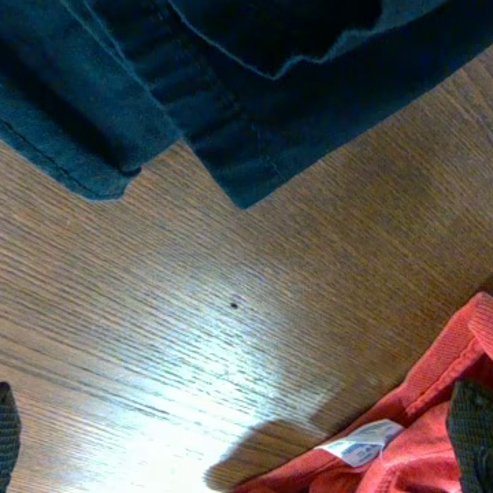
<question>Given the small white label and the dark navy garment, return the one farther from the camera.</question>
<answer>The small white label.</answer>
